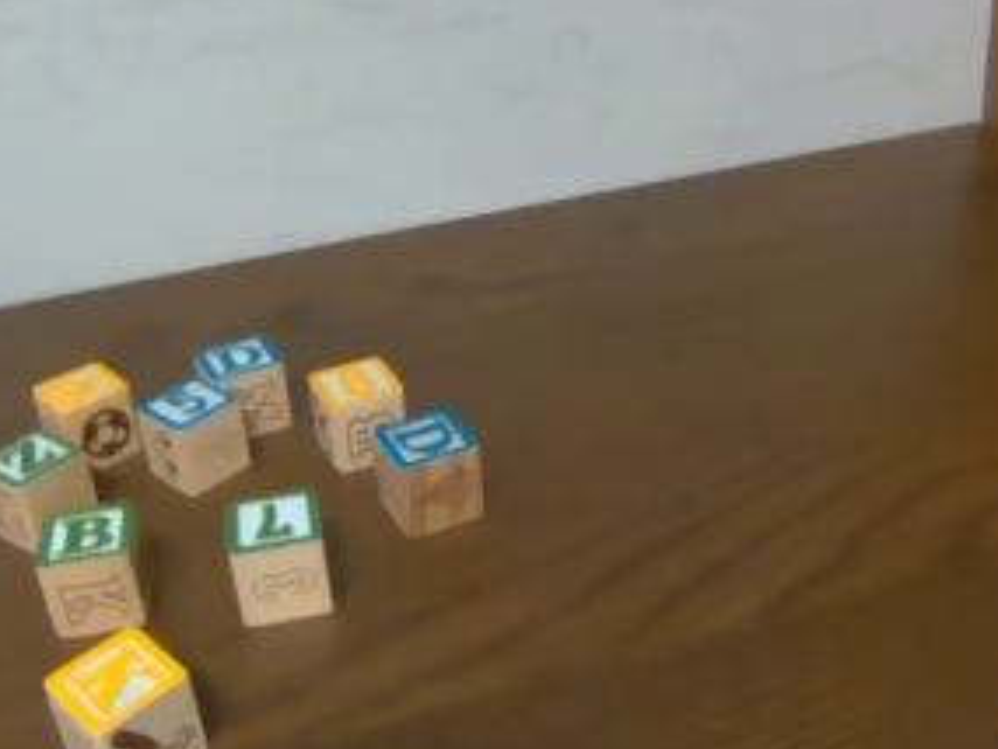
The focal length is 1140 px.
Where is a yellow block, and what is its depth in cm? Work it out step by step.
Position in the image: (127, 670)
Edge pixels: (68, 710), (159, 652)
Span in pixels = √((159 - 68)² + (710 - 652)²) = 108 px
True span ≈ 2.8 cm
Depth = focal length · true span / span in pixels = 1140 · 2.8 / 108 = 29.6 cm
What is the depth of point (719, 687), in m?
0.328
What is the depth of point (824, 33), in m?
0.677
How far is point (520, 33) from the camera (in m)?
0.618
